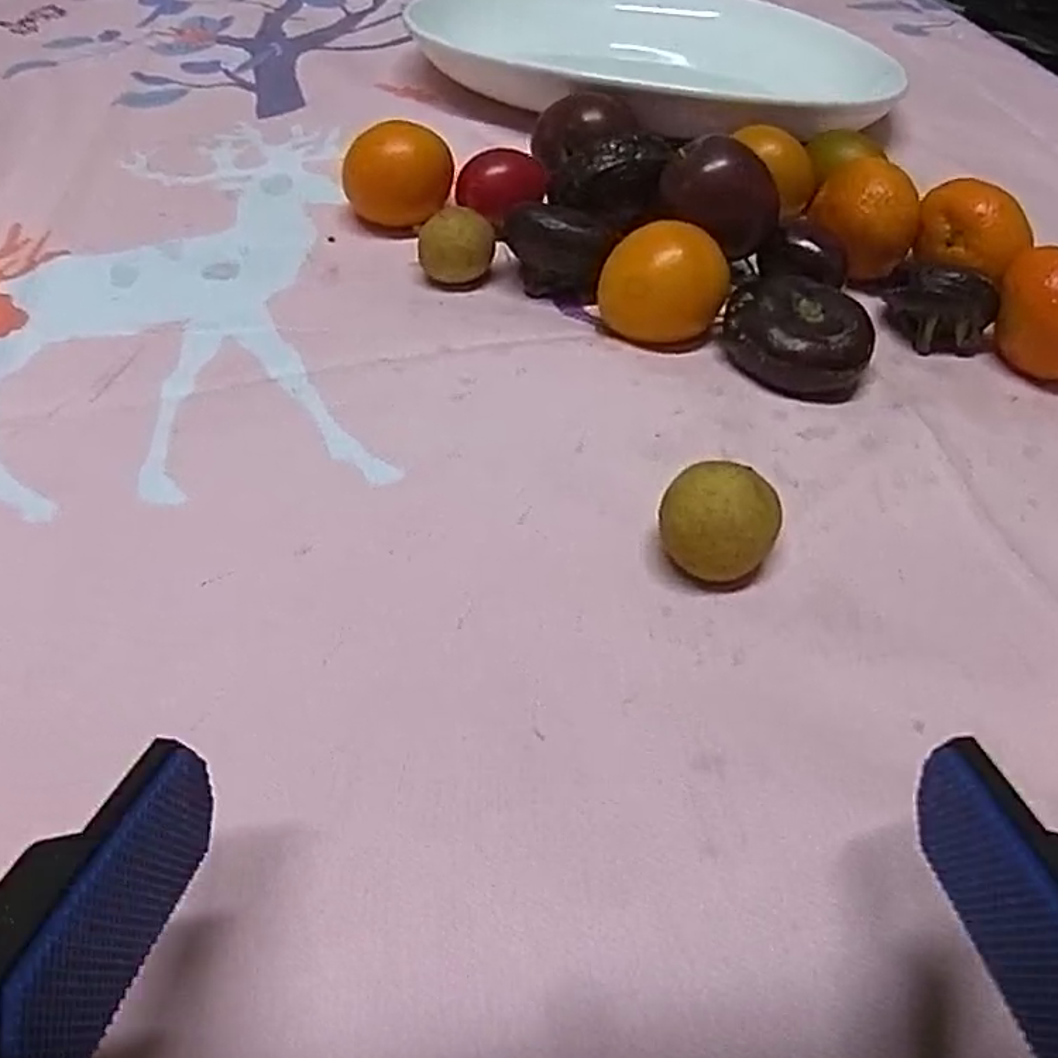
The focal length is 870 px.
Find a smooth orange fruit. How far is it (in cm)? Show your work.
Position in the image: (663, 282)
Edge pixels: (608, 256), (718, 311)
Size in pixels = sqrt((718 - 608)^2 + (311 - 256)^2) = 123 px
Real size: about 3.4 cm
Distance from the camera = focal length * real size / size in pixels = 870 * 3.4 / 123 = 24.0 cm
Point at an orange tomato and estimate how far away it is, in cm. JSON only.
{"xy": [398, 175], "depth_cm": 27.0}
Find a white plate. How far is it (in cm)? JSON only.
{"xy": [703, 59], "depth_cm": 44.1}
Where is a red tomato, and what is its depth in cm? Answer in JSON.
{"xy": [500, 175], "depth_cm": 27.3}
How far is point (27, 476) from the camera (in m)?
0.190
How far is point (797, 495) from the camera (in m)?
0.203
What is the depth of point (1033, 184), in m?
0.370
